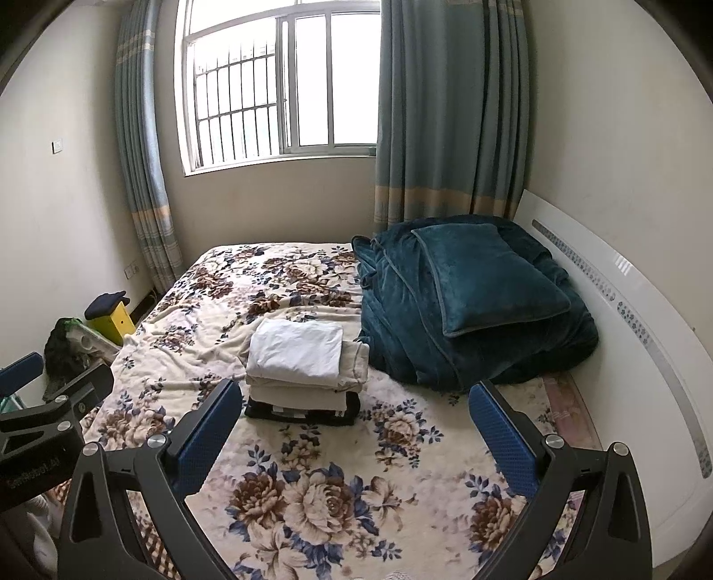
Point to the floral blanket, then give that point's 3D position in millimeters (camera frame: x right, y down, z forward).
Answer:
(312,446), at (-119, 391, 680)

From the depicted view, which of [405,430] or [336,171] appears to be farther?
[336,171]

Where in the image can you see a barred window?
(276, 80)

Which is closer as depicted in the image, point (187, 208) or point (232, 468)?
point (232, 468)

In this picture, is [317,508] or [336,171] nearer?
[317,508]

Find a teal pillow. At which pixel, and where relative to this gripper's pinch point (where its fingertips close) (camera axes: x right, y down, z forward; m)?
[486,277], offset (0.406, -0.123, 0.658)

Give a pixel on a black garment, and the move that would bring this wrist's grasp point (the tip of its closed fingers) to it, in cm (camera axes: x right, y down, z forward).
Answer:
(309, 416), offset (-12.9, 27.3, 58.3)

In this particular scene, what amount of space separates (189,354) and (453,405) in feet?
3.174

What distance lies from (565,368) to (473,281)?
1.759 ft

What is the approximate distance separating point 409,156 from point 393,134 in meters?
0.153

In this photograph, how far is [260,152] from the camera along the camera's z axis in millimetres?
1763

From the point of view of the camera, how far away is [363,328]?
104.3cm

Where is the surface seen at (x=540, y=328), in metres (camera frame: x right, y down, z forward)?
(0.590, 0.074, 0.730)

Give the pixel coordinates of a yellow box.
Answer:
(118, 321)

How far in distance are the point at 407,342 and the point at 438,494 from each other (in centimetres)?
46.8

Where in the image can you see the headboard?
(624, 290)

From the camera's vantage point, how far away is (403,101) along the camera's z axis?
118.2 cm

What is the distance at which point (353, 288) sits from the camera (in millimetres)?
1247

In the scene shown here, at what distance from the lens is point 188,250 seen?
2.030 m

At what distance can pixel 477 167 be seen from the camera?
1.369 m

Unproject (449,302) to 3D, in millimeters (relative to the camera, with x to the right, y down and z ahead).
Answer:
(286, -8, 808)

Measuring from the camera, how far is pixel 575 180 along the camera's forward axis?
0.875 metres

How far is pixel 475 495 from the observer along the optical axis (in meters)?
0.533
